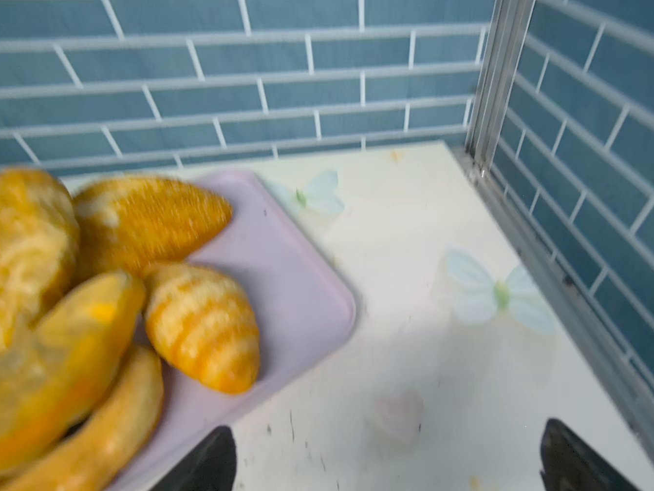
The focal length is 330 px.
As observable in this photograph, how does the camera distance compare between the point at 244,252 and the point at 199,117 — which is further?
the point at 199,117

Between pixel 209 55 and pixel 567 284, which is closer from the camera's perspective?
pixel 567 284

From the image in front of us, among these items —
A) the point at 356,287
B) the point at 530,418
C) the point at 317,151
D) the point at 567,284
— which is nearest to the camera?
the point at 530,418

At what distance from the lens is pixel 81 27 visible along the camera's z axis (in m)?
0.38

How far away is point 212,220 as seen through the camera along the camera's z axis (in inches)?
13.76

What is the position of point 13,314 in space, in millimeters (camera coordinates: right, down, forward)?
(-195, 41, 246)

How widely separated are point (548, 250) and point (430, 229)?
16.7cm

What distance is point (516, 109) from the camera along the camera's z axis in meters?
0.41

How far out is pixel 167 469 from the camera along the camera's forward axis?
222 mm

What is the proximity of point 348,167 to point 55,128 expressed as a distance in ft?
1.13

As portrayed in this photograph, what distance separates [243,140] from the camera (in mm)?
469

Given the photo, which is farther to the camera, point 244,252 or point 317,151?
point 317,151

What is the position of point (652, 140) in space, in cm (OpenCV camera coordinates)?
(26.8, -8.2, 23.1)

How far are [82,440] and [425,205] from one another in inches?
13.30

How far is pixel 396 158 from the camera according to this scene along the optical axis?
1.467ft

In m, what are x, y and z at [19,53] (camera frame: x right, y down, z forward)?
(-0.305, -0.182, 0.398)

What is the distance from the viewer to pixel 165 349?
0.24 metres

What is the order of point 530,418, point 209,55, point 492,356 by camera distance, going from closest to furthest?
point 530,418 → point 492,356 → point 209,55

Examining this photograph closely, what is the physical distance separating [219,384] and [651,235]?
35.7cm

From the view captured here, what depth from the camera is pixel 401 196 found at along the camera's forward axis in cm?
39.2

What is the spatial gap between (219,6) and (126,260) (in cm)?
25.9

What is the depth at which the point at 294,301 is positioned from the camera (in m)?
0.30

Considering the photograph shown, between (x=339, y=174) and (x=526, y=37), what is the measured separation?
0.28m
